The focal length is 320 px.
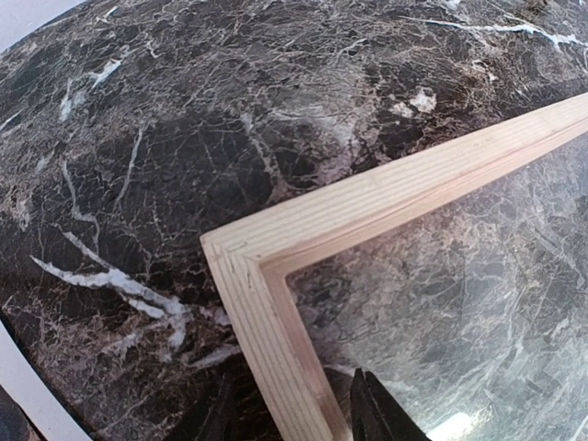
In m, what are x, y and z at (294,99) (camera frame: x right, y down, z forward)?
(0.004, -0.052, 0.128)

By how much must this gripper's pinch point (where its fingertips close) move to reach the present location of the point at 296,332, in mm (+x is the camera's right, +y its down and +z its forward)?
(1, -17, 9)

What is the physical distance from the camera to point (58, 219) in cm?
11.4

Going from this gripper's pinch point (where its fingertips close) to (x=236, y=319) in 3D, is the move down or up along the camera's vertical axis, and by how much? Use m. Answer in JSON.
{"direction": "up", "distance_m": 0.023}

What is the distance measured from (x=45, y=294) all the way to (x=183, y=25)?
0.148 metres

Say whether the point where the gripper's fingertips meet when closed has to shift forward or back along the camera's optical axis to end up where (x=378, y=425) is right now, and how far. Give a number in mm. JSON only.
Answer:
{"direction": "back", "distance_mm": 30}

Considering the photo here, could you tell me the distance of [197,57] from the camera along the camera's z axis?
13.3 cm

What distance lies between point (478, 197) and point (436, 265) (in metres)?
0.038

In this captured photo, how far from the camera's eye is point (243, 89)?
0.423 ft

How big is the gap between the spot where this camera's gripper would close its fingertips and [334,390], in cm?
1.9

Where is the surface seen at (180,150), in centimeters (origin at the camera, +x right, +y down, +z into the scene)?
(-4.3, -2.9, 12.2)

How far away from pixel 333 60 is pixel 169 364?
14.8 cm

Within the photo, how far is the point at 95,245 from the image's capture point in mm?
112

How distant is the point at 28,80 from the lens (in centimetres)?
13.2

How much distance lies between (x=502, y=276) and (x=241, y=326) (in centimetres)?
10.9

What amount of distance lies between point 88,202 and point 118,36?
9.9cm

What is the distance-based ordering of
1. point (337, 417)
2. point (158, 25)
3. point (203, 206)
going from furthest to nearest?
1. point (158, 25)
2. point (203, 206)
3. point (337, 417)

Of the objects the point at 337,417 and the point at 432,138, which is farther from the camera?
the point at 432,138

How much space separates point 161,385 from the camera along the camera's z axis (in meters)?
0.101

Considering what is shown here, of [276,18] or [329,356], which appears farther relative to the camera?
[276,18]

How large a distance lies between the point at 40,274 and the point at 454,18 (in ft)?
0.858

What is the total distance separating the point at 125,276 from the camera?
0.359 feet

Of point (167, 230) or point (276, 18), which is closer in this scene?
point (167, 230)

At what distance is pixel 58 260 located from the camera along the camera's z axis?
0.359 feet

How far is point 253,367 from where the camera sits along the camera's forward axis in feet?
0.309

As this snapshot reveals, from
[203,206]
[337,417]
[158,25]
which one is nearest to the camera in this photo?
[337,417]

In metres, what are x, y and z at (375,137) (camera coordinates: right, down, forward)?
(0.037, -0.035, 0.125)
